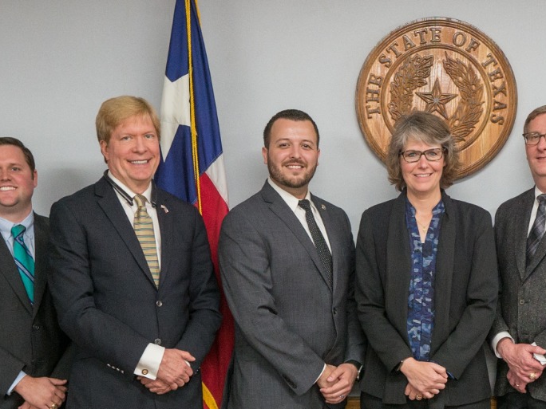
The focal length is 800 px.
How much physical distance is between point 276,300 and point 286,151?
1.70 feet

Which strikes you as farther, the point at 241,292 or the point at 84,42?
the point at 84,42

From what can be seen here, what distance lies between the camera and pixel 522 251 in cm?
275

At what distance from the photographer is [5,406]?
9.42 feet

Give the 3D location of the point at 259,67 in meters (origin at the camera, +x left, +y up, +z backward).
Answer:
(0.05, 0.62, -3.66)

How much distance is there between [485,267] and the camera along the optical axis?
2.68 meters

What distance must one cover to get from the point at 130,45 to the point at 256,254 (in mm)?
1500

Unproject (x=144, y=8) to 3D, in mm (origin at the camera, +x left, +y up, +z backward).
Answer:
(580, 903, -3773)

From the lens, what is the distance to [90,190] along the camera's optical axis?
9.30ft

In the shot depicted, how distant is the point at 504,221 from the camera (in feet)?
9.50

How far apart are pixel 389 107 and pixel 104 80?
131 centimetres

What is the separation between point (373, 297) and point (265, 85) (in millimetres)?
1331

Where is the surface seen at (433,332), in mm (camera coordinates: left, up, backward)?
(-546, -435, -2654)

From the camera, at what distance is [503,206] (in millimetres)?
2967

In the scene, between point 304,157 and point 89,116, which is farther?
point 89,116

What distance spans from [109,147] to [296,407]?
110 cm

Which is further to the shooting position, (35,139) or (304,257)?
(35,139)

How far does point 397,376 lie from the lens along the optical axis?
8.75 ft

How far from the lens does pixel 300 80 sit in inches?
143

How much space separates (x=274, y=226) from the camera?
2.77 metres

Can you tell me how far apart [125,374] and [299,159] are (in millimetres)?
928
